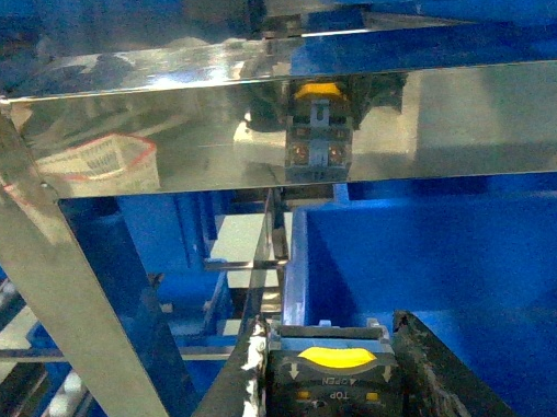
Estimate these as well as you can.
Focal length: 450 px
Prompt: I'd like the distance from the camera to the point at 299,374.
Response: around 83 millimetres

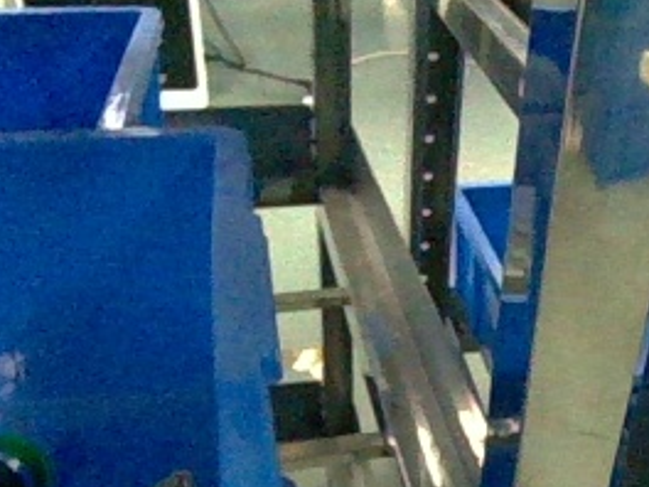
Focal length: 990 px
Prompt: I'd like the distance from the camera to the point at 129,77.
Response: around 781 millimetres

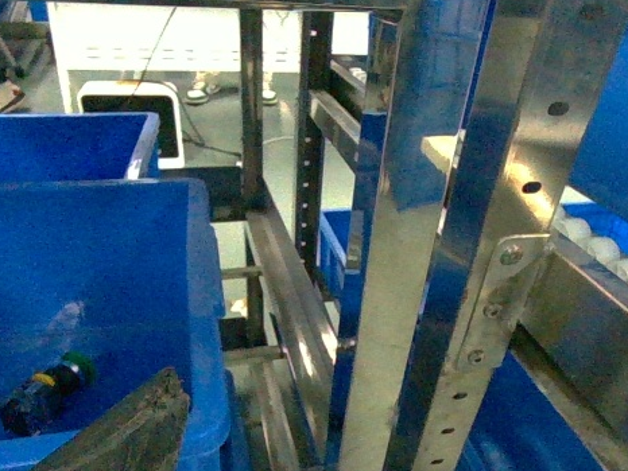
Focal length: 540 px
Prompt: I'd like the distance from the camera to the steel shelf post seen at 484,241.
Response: around 337 millimetres

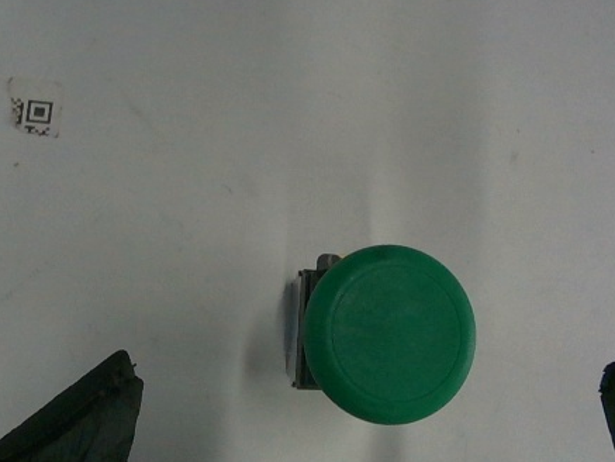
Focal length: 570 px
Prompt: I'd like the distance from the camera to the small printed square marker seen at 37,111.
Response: around 189 millimetres

